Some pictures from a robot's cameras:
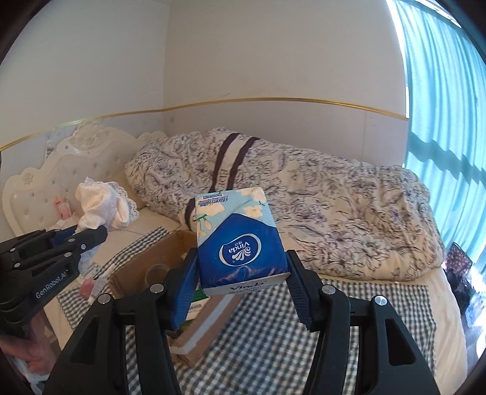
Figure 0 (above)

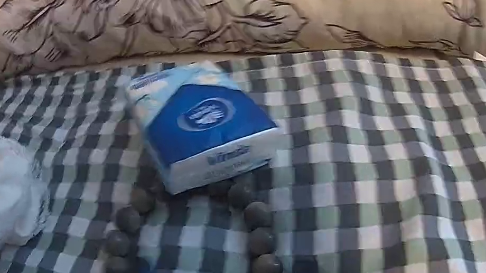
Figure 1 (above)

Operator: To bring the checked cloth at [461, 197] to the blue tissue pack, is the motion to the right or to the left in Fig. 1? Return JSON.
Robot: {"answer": "left"}
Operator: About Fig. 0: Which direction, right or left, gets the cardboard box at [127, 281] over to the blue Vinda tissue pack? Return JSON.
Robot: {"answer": "right"}
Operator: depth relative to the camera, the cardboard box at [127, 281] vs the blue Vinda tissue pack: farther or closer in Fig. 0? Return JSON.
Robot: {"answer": "farther"}
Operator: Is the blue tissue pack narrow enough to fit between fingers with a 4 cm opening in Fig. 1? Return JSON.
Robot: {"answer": false}
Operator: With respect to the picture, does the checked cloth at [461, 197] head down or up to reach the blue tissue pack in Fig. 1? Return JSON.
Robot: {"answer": "up"}
